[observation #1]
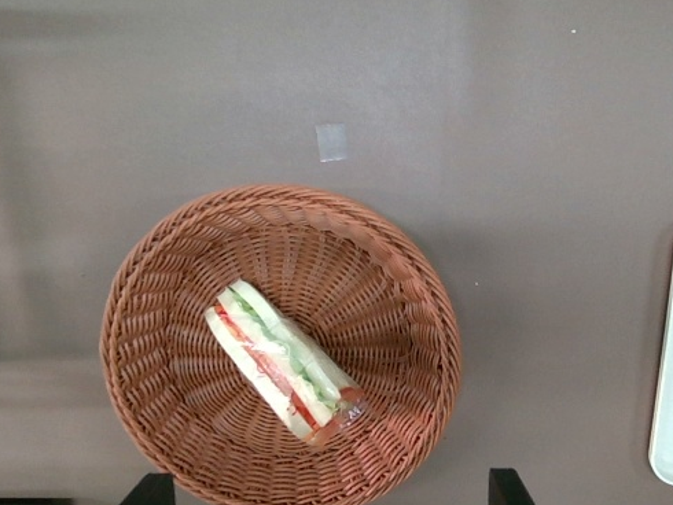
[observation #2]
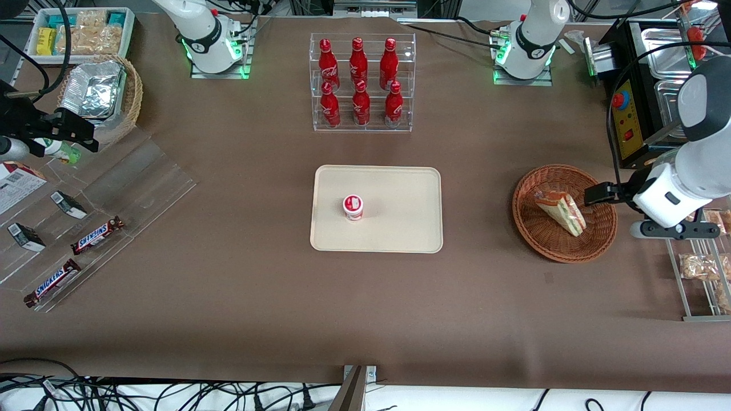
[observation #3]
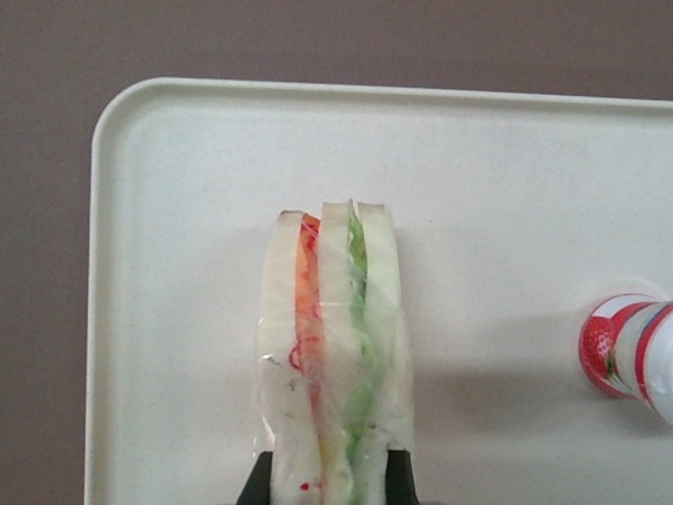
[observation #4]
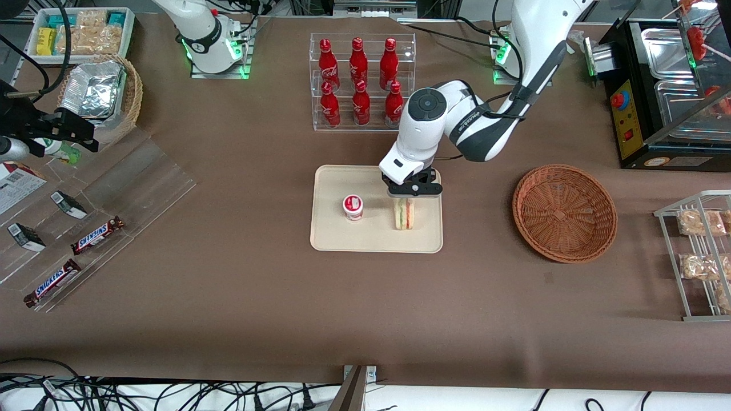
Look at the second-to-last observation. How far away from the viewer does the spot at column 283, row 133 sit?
25.9 cm
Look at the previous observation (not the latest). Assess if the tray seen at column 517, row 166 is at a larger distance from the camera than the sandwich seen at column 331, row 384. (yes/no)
yes
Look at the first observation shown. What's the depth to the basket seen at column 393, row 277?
45.1 cm
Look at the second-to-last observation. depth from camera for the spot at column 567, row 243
25.3 cm
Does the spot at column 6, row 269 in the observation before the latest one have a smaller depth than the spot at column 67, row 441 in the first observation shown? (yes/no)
yes
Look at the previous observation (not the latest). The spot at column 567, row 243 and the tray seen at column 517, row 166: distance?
4.5 cm
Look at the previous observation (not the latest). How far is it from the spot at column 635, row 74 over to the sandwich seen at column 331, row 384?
22.0 cm
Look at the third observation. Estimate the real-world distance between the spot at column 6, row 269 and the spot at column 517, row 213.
24.6 cm
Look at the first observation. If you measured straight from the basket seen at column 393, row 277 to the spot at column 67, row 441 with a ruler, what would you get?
35.8 cm
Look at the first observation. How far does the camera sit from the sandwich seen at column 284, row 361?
39.5 cm
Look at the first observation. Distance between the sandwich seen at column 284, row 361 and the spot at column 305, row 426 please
5.1 cm
